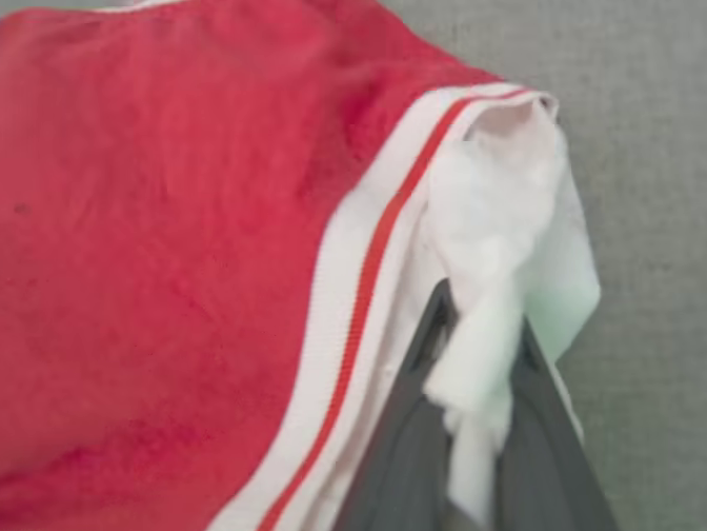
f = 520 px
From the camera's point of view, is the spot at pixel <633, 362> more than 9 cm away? Yes.
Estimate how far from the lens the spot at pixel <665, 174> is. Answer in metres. 0.144 m.
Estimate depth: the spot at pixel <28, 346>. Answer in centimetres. 12.9 cm.
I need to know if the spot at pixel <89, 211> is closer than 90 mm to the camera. No.
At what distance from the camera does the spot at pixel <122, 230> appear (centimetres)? 13.3 cm.
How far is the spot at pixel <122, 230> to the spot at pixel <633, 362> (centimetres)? 13.5 cm.
